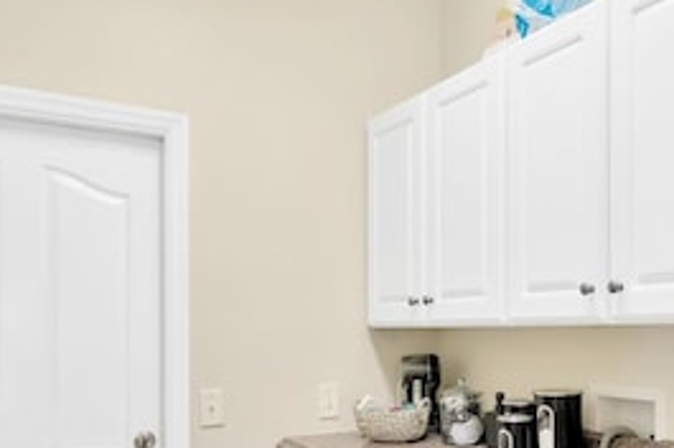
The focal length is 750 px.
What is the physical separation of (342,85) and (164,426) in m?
1.29

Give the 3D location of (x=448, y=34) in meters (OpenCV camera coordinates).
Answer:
(0.43, -0.69, 2.91)

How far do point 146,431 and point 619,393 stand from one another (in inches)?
55.4

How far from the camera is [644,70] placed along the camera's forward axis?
5.15 feet

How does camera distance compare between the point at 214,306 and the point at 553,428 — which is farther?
the point at 214,306

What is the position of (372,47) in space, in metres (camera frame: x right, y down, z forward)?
(0.15, -0.61, 2.83)

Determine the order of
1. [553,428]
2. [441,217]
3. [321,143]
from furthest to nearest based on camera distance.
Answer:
[321,143]
[441,217]
[553,428]

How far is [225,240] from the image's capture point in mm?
2478

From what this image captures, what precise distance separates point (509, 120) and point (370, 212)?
2.61 ft

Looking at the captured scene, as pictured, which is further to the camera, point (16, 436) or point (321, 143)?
point (321, 143)

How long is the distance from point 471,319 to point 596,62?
77 centimetres

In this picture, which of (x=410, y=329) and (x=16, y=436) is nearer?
(x=16, y=436)

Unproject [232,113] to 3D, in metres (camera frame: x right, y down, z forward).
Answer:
(-0.31, -0.33, 2.56)

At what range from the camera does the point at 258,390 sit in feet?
8.04

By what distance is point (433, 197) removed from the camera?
7.59 ft

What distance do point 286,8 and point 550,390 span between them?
153cm

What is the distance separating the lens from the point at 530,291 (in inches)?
73.9

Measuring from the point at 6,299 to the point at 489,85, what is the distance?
1453 millimetres

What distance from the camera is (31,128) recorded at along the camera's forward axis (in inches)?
92.3

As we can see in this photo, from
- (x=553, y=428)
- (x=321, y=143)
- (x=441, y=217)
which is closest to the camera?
(x=553, y=428)

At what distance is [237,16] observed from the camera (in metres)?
2.62

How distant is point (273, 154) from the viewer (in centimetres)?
260

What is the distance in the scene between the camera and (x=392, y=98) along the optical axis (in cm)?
284
